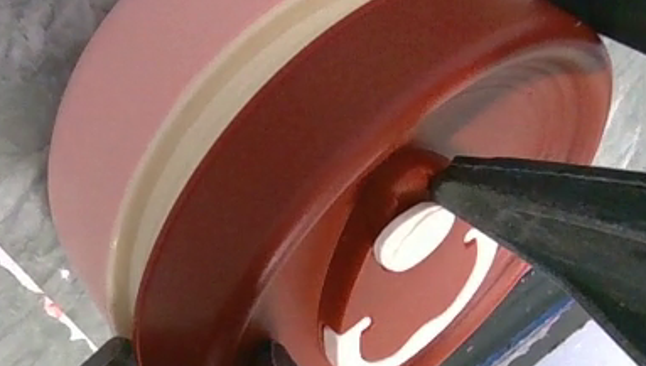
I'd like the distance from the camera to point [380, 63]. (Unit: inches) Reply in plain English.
Close to 4.7in.
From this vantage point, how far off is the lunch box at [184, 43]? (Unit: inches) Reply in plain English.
Its depth is about 5.1in.
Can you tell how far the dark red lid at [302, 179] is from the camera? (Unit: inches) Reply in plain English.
Around 4.5in.
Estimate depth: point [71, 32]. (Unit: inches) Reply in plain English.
It's 5.8in away.
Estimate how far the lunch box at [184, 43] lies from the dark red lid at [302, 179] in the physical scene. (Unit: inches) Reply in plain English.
My estimate is 1.4in.
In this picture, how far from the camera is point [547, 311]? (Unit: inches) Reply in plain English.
Somewhere near 16.9in.
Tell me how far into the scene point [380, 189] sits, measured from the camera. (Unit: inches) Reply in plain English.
Maybe 5.0in.
